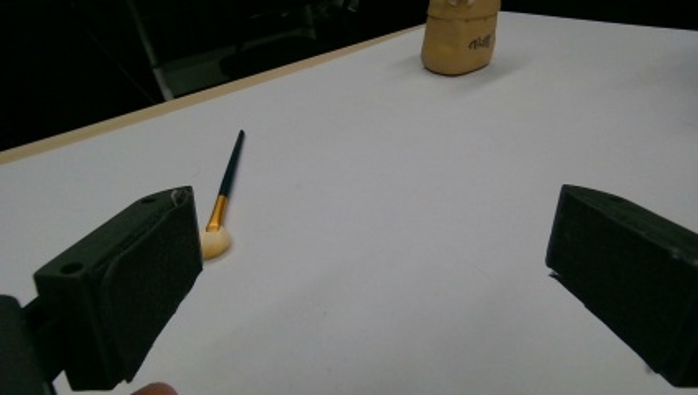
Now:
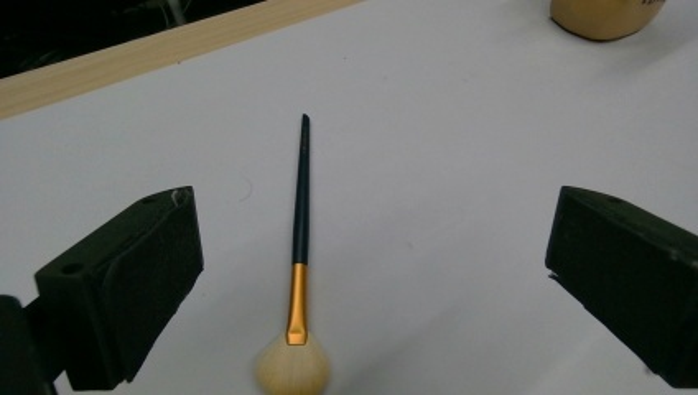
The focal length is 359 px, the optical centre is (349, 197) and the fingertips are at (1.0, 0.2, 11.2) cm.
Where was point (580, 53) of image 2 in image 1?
[443, 84]
